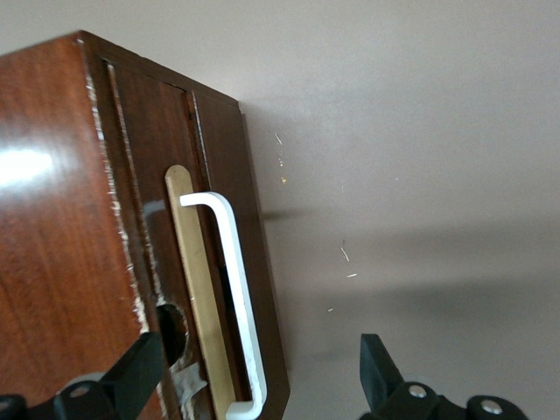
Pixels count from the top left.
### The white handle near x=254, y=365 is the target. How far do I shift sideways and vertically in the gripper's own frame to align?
left: 0.4 inches, down: 1.8 inches

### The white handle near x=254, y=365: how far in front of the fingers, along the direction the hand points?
~2.4 inches

